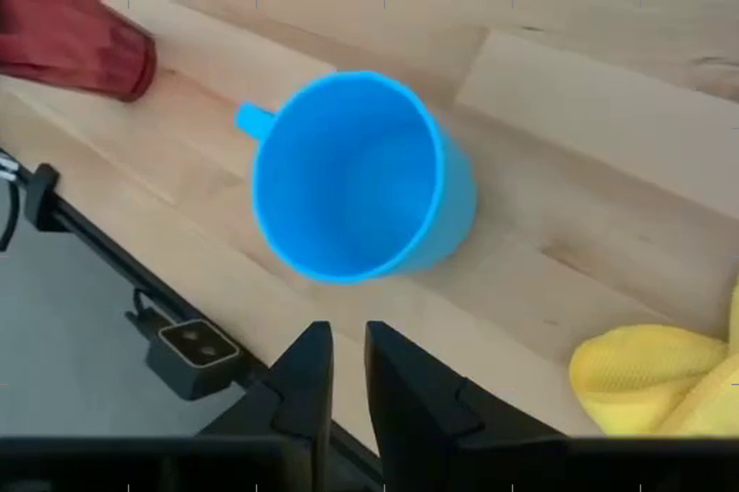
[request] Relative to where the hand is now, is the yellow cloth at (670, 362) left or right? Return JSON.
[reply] {"result": "right"}
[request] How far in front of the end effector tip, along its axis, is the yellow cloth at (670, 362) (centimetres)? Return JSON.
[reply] {"result_cm": 7.8}
